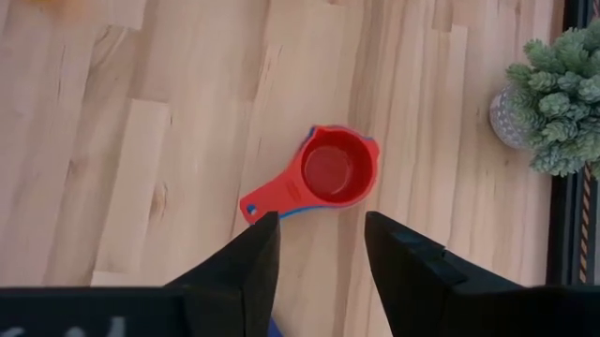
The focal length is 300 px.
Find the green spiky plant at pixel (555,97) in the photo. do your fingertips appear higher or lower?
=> Lower
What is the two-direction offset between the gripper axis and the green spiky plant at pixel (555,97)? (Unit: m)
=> Right by 0.223 metres, then up by 0.022 metres
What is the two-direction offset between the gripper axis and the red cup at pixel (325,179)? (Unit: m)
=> Right by 0.021 metres, then down by 0.074 metres
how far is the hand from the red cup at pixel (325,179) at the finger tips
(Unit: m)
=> 0.235 metres
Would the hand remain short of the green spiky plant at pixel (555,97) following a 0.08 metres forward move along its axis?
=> Yes
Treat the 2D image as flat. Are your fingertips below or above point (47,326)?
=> Above
